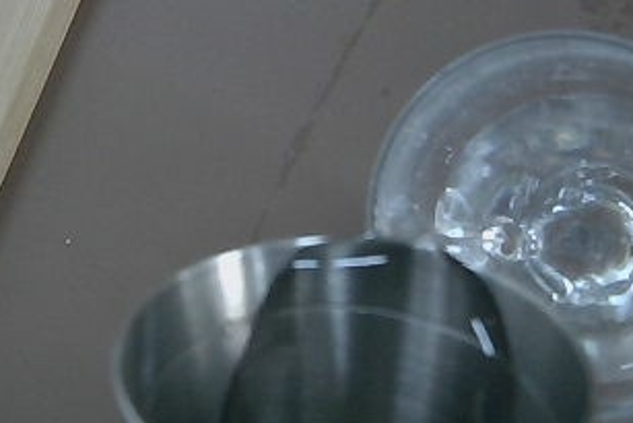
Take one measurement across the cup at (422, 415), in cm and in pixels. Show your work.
Physical size: about 8.1 cm
Edge pixels: (124, 415), (590, 415)
Size in the image = 590 - 124 = 466 px
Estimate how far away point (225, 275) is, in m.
0.200
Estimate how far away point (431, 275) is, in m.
0.197
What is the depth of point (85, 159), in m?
0.413
